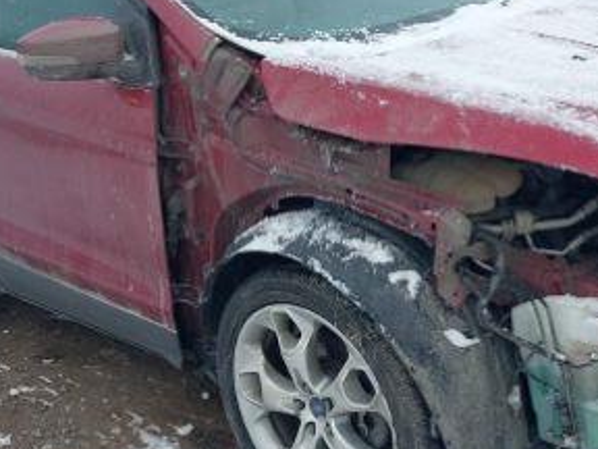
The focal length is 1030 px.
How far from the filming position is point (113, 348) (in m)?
4.17

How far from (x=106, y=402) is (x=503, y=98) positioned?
202 centimetres

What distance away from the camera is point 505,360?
2.49 metres

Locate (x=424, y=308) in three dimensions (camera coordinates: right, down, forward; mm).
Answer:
(296, 197, 2423)

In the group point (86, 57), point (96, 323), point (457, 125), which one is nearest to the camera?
point (457, 125)

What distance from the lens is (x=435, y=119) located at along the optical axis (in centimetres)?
236

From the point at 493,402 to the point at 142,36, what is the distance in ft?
4.66

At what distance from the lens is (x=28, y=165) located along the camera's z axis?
3445mm

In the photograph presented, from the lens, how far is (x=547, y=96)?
2355 mm

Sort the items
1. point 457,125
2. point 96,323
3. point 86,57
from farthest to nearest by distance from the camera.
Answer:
point 96,323, point 86,57, point 457,125

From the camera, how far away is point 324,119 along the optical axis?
8.30ft

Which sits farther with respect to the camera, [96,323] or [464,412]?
[96,323]

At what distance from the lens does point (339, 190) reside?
2632 millimetres

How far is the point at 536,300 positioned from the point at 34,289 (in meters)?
1.99

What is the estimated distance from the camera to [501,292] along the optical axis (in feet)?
8.19

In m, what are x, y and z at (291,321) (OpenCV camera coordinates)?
(-0.02, 0.26, 2.77)

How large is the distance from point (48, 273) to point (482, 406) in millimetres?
1747

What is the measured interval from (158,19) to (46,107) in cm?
57

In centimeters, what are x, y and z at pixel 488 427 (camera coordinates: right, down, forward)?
(45, 48, 244)

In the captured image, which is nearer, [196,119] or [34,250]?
[196,119]

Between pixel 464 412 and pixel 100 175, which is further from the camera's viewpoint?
pixel 100 175

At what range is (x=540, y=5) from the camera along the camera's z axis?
317 cm

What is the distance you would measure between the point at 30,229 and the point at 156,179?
791mm
